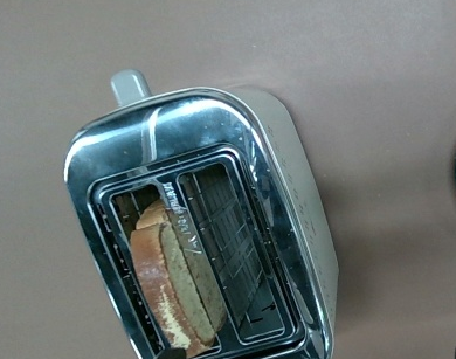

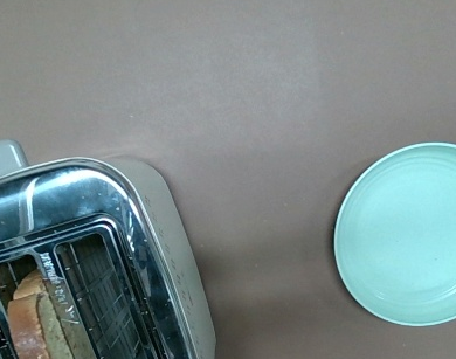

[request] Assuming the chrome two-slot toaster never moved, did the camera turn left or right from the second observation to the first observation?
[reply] left
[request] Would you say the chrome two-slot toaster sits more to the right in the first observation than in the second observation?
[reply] yes
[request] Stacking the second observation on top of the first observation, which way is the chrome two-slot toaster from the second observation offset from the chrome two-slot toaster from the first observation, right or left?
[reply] left
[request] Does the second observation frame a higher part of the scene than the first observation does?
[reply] yes
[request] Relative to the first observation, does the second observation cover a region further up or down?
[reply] up
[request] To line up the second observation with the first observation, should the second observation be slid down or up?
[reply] up
